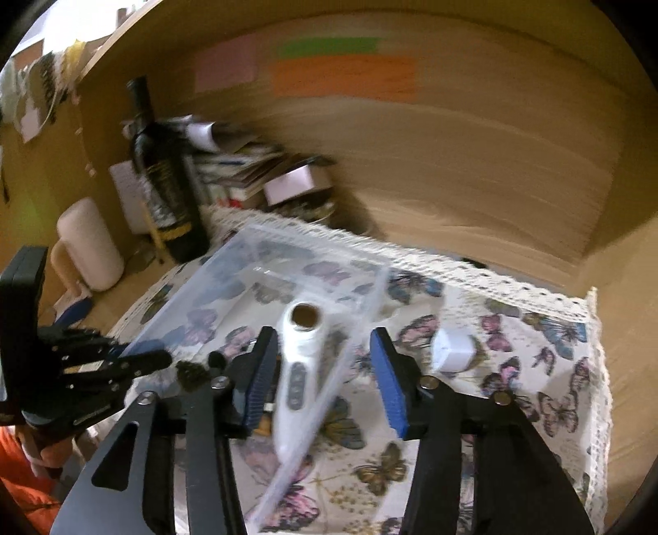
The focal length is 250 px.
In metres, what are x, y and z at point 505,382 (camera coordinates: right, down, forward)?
(0.187, 0.112, 0.192)

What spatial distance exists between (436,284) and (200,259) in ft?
1.064

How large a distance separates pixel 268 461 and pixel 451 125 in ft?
1.327

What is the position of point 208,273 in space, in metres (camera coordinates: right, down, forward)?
(-0.111, 0.001, 0.231)

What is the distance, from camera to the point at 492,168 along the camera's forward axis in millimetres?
257

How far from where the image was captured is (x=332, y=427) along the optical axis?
0.182m

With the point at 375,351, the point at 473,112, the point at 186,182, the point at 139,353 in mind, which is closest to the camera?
the point at 375,351

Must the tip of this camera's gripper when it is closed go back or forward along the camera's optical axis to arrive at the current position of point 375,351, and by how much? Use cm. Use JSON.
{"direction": "back", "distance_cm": 2.1}

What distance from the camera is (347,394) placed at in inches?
8.06

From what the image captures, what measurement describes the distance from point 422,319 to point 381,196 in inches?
7.63

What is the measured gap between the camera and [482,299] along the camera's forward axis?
26.8 centimetres

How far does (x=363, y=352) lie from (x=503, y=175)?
0.939 ft

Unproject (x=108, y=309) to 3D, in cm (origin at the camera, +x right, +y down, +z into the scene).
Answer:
(-33.9, 5.8, 29.3)

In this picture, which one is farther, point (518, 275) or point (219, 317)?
point (518, 275)

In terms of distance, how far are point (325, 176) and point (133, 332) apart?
13.73 inches

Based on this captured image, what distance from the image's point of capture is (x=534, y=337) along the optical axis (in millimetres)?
220

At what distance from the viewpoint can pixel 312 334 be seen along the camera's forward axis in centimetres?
21.2

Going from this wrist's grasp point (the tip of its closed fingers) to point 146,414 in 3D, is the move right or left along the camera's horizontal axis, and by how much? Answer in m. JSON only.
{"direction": "left", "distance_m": 0.056}

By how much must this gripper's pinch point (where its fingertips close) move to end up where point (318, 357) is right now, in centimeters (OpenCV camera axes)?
(-0.4, 3.7, 8.3)

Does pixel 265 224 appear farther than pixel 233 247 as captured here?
Yes

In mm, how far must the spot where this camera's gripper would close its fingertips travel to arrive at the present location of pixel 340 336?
126

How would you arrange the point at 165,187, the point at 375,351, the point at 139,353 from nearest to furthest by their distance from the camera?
the point at 375,351 → the point at 139,353 → the point at 165,187

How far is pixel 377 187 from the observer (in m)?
0.354

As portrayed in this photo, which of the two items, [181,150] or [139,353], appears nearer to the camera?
[139,353]

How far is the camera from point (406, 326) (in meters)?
0.255

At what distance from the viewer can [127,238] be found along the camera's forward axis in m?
0.380

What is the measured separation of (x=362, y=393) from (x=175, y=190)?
33.1cm
